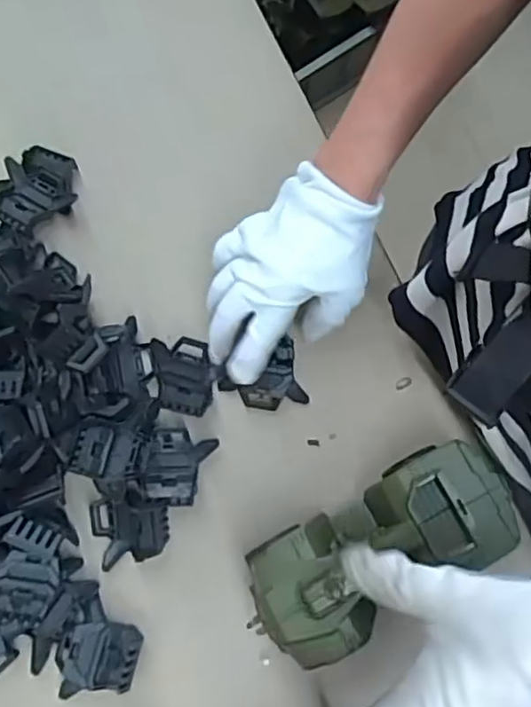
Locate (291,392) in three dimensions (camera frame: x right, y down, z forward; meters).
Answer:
(0.021, 0.028, 0.503)

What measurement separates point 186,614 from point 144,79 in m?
0.447

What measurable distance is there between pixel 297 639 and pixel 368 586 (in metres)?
0.086

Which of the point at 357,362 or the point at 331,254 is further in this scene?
the point at 357,362

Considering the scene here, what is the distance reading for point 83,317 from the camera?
0.486 metres

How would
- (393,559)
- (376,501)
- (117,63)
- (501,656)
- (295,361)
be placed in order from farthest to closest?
(117,63), (295,361), (376,501), (393,559), (501,656)

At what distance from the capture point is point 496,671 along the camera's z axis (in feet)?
1.059

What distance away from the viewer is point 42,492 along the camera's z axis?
0.458m

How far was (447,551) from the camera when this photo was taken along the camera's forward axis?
0.448 m

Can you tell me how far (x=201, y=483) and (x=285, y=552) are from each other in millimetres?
90

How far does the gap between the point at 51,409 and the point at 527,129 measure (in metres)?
0.567

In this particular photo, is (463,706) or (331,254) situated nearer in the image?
(463,706)

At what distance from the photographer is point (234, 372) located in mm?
477

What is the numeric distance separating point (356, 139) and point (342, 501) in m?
0.263

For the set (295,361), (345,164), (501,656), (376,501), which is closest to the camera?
(501,656)

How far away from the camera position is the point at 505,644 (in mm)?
322

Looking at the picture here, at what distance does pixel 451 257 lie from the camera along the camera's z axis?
0.399 meters

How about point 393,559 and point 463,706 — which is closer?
point 463,706

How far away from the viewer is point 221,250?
479 mm

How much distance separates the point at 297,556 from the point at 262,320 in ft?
0.514

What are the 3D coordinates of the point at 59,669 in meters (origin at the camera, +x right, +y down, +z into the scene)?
(-0.140, 0.214, 0.474)

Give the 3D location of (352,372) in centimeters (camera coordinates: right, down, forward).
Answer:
(6.8, 1.3, 51.4)

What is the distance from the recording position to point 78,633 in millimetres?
474
